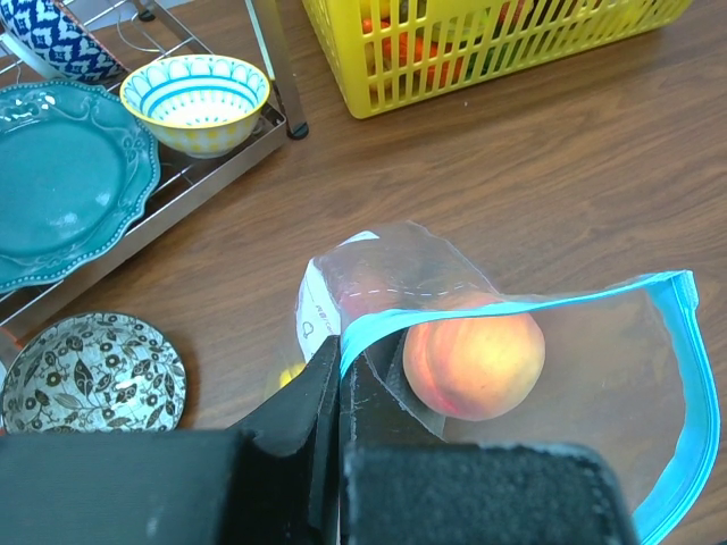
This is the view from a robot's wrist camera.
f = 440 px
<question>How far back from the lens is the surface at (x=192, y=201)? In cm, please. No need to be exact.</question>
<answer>Close to 39cm.</answer>
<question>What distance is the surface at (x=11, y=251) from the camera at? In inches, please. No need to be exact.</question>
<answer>14in or so.</answer>
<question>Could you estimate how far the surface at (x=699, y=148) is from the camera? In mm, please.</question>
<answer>Estimated at 440mm.</answer>
